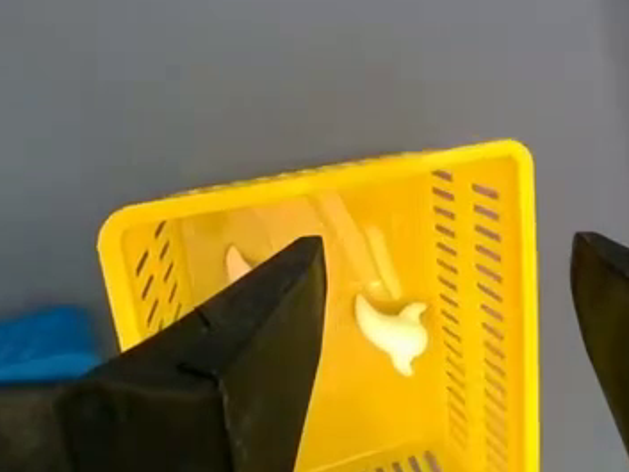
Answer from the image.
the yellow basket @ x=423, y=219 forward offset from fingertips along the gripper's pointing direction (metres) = 0.102
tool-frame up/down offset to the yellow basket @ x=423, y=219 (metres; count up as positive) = -0.039
